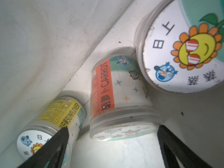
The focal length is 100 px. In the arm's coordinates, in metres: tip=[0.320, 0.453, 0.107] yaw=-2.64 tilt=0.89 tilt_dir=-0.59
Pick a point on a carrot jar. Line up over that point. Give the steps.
Carrot jar: pixel (120, 93)
Spot straight below the gripper: (113, 135)
Gap right in the image ≈ 0.011 m
Gap up in the image ≈ 0.037 m
Image right, in the arm's axes = (cos(yaw), sin(yaw)) = (cos(-2.64), sin(-2.64)) = (-0.877, -0.481)
Image up, in the arm's axes = (-sin(yaw), cos(yaw)) = (0.481, -0.877)
Move = gap right * image right + gap up * image up = 0.011 * (-0.877, -0.481) + 0.037 * (0.481, -0.877) = (0.008, -0.038) m
Goal = tip + move = (0.320, 0.453) + (0.008, -0.038) = (0.328, 0.415) m
Length of the move = sqrt(0.008^2 + (-0.038)^2) = 0.039 m
Lined up already (within 0.02 m)? 0.039 >= 0.02, so no
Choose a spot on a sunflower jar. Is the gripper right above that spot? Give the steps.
Sunflower jar: pixel (61, 115)
Spot straight below the gripper: (113, 135)
Gap right in the image ≈ -0.101 m
Gap up in the image ≈ 0.015 m
Image right, in the arm's axes = (cos(yaw), sin(yaw)) = (cos(-2.64), sin(-2.64)) = (-0.877, -0.481)
Image up, in the arm's axes = (-sin(yaw), cos(yaw)) = (0.481, -0.877)
Move = gap right * image right + gap up * image up = -0.101 * (-0.877, -0.481) + 0.015 * (0.481, -0.877) = (0.096, 0.035) m
Goal = tip + move = (0.320, 0.453) + (0.096, 0.035) = (0.416, 0.488) m
Length of the move = sqrt(0.096^2 + 0.035^2) = 0.102 m
Lined up (within 0.02 m)? 0.102 >= 0.02, so no
